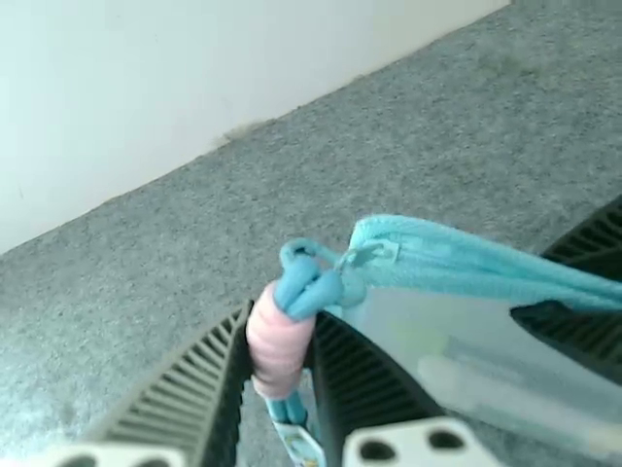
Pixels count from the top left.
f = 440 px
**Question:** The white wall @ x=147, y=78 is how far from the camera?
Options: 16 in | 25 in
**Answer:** 16 in

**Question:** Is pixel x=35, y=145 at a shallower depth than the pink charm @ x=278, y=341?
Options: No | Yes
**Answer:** No

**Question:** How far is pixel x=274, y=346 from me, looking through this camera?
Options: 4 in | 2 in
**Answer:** 4 in

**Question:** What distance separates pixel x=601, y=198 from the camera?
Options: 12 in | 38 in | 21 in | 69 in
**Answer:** 12 in

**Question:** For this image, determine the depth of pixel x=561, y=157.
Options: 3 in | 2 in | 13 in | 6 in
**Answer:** 13 in

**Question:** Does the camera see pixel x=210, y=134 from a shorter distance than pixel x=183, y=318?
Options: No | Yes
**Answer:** No

